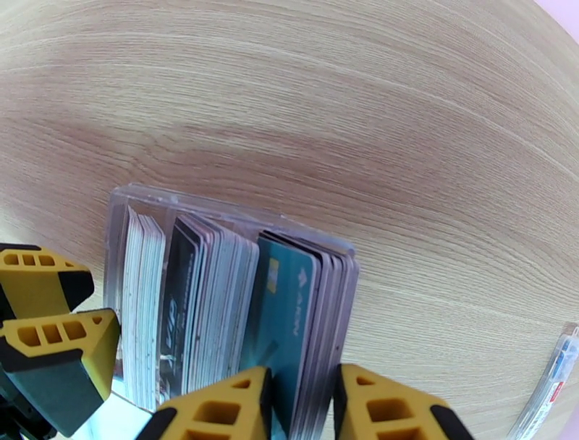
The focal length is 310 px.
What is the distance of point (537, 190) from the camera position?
6.78 inches

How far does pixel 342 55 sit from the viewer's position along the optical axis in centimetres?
15.5

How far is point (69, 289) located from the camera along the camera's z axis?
4.80 inches

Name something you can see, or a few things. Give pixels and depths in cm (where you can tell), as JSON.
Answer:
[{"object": "teal card", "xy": [286, 319], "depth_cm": 8.9}, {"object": "clear stand", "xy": [119, 218]}, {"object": "cards", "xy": [326, 311], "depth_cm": 8.3}]

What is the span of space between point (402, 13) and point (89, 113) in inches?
8.47

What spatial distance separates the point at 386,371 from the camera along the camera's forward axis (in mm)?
172

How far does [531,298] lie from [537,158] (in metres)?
0.109

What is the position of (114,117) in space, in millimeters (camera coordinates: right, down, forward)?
(-111, -66, 148)

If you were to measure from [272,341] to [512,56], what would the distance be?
10.18 inches

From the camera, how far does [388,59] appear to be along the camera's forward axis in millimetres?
157

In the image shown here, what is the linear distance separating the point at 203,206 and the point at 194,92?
66 mm

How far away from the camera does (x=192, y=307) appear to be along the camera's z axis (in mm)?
93

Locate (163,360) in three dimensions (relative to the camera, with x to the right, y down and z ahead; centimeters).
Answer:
(-5.6, 5.5, 10.7)

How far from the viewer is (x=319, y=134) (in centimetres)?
15.8

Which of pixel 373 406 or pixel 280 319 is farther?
pixel 280 319

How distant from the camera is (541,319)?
0.182 metres

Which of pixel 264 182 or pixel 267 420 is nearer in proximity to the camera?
pixel 267 420
